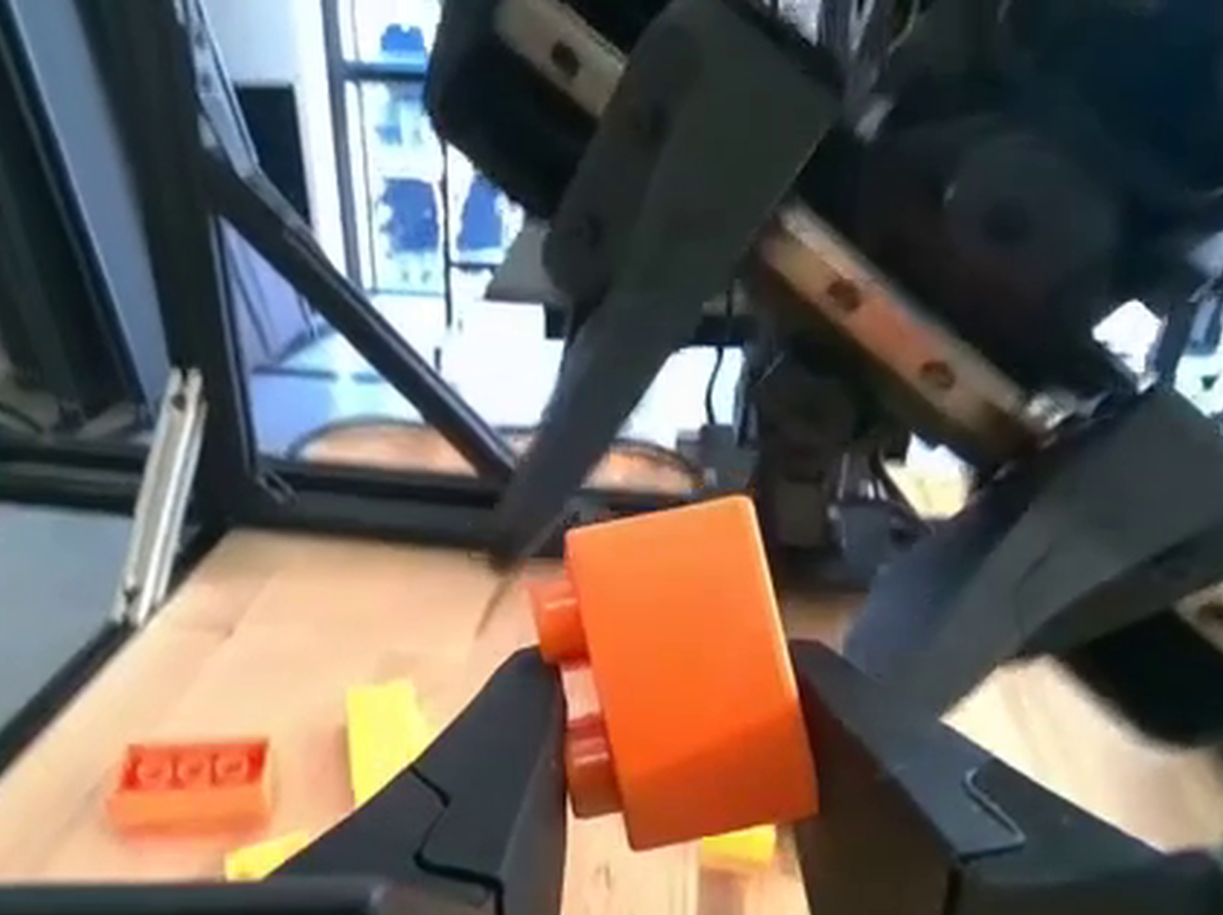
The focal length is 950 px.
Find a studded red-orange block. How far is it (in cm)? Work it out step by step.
Pixel: (657, 614)
Edges: (638, 518), (702, 835)
Size in the image = sqrt((702 - 638)^2 + (835 - 518)^2) = 323 px
Actual size: about 3.3 cm
Distance = focal length * actual size / size in the image = 950 * 3.3 / 323 = 9.7 cm
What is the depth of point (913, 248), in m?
0.138
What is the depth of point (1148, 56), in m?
0.123
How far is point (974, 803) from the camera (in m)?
0.068
